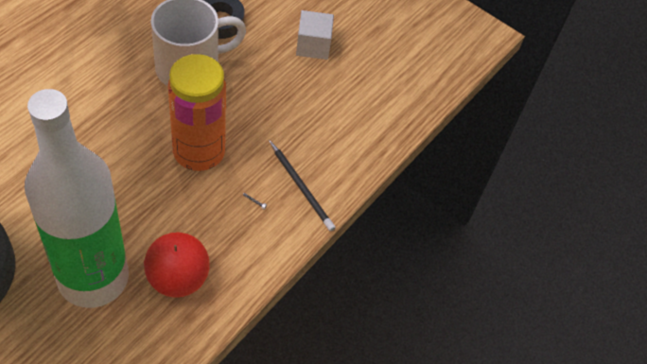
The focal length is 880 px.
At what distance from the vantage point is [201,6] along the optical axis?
1.061 meters

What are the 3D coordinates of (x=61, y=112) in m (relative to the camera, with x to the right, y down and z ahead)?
(-0.205, -0.054, 0.686)

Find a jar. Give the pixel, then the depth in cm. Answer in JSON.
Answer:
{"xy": [198, 112], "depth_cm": 92.4}

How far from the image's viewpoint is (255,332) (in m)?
1.638

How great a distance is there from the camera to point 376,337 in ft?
5.439

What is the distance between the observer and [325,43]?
1110 millimetres

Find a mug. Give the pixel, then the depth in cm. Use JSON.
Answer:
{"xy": [188, 28], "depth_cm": 110.1}

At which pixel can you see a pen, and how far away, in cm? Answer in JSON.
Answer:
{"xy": [303, 188], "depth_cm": 101.8}

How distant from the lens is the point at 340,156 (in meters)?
1.057

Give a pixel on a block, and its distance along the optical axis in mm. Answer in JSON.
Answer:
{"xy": [314, 35], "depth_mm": 1101}

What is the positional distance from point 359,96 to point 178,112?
268 millimetres

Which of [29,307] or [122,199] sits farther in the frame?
[122,199]

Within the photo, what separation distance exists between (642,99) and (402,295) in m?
0.783

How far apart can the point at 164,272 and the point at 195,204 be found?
12.9cm

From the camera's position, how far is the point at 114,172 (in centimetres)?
101.3

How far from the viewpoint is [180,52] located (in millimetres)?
1025

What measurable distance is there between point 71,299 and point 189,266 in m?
0.132

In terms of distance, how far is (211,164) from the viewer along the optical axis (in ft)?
3.330

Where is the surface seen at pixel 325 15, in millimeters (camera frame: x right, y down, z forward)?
(3, -211, 1121)
